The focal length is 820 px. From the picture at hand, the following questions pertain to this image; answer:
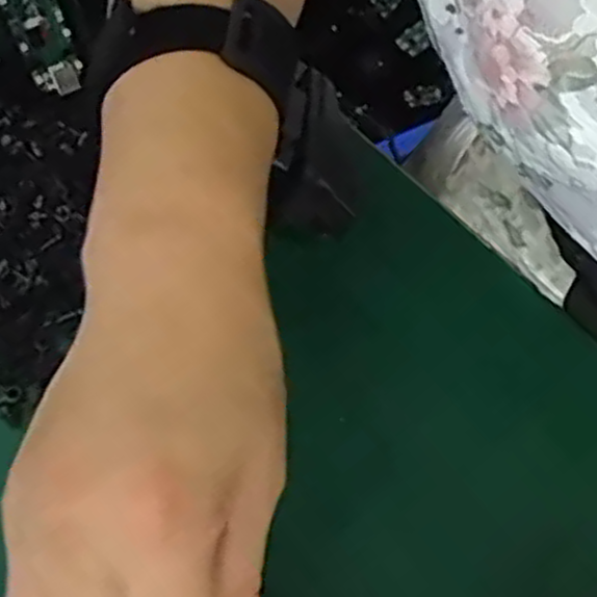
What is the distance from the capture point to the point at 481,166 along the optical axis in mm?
355

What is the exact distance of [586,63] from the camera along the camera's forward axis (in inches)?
7.78

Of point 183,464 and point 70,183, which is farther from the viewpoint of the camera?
point 70,183

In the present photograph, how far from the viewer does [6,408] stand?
299 mm

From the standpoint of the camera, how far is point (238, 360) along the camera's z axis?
206mm

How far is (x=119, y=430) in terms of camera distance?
0.623 ft

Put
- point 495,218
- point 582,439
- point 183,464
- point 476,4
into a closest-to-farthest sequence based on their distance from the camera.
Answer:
point 183,464 → point 476,4 → point 582,439 → point 495,218

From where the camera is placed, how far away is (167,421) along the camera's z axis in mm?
190

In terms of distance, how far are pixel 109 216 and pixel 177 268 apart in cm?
2.9

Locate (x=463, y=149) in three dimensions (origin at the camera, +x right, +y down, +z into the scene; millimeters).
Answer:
(74, -67, 365)

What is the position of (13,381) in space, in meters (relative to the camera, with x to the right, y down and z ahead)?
(-0.105, 0.030, 0.304)

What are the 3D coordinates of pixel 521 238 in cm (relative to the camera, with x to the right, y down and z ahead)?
(8.9, -2.4, 32.5)

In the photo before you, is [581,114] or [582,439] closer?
[581,114]

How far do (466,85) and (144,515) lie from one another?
148 millimetres

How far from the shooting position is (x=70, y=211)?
13.51 inches

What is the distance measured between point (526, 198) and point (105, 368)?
19.4cm

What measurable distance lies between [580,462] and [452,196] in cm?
13.1

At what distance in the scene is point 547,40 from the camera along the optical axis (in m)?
0.198

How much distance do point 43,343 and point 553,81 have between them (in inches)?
8.19

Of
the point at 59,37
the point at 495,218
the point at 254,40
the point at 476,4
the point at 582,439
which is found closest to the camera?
the point at 476,4

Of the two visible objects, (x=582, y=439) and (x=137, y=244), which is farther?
(x=582, y=439)

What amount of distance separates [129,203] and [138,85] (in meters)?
0.042

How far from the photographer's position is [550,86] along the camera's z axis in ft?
0.659
